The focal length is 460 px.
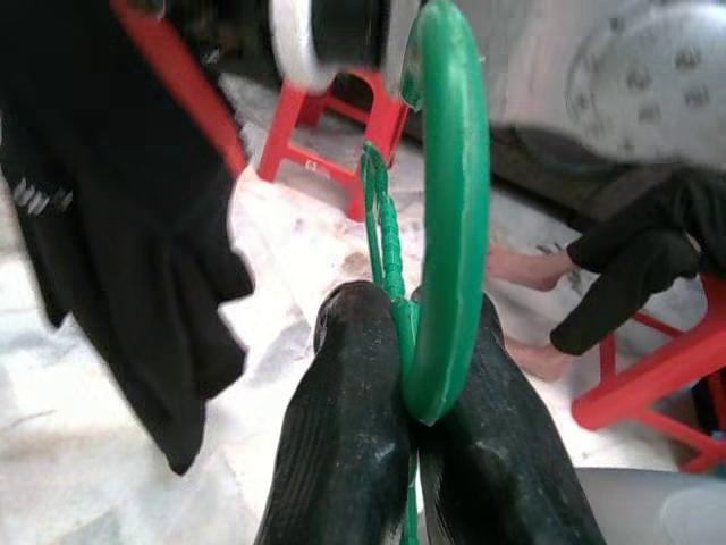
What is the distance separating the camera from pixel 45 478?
0.72 meters

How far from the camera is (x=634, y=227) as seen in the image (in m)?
1.02

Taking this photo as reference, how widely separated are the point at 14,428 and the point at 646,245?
4.081 ft

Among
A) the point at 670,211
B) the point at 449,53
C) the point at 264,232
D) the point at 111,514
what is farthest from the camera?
the point at 264,232

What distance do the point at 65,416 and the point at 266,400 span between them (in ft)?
1.13

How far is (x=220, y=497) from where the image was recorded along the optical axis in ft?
2.59

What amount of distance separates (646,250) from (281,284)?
32.08 inches

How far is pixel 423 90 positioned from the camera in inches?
2.26

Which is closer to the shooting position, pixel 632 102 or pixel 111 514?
pixel 632 102

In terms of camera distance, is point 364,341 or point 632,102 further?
point 632,102

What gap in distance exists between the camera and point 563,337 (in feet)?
3.72

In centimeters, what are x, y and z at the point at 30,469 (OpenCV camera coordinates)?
(-53.9, 31.6, 72.4)

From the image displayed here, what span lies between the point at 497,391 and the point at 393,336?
0.02 meters

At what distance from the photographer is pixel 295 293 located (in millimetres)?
1093

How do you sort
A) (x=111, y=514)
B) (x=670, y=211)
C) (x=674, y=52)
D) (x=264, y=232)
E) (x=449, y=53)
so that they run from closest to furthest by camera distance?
1. (x=449, y=53)
2. (x=674, y=52)
3. (x=111, y=514)
4. (x=670, y=211)
5. (x=264, y=232)

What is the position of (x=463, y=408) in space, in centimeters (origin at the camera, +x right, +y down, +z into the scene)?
(1.2, 1.8, 5.9)

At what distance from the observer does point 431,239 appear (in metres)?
0.06

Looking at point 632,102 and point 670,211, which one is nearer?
point 632,102

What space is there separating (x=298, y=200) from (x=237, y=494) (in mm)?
765

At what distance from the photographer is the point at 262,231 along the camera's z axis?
1.17 m

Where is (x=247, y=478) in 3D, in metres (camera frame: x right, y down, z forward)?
(-0.218, 0.375, 0.823)

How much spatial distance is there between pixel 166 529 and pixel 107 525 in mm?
88

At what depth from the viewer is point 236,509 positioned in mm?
789
